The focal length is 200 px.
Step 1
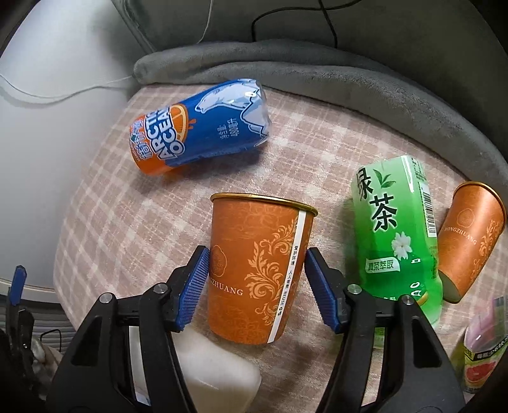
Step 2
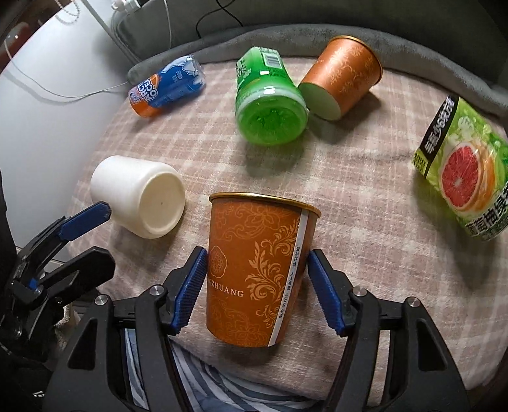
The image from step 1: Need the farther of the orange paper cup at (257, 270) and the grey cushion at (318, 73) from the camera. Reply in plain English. In terms of distance to the camera, between the orange paper cup at (257, 270) and the grey cushion at (318, 73) the larger belongs to the grey cushion.
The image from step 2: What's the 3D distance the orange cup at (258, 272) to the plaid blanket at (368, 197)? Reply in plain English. The direct distance between the orange cup at (258, 272) and the plaid blanket at (368, 197) works out to 11.2 centimetres.
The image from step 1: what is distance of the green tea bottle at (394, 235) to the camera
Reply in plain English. The camera is separated from the green tea bottle at (394, 235) by 8.8 centimetres.
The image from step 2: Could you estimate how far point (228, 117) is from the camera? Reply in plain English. Measured from the camera, point (228, 117) is 22.8 centimetres away.
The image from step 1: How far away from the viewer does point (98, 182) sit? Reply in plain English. Relative to the camera, point (98, 182) sits at a depth of 22.1 centimetres.
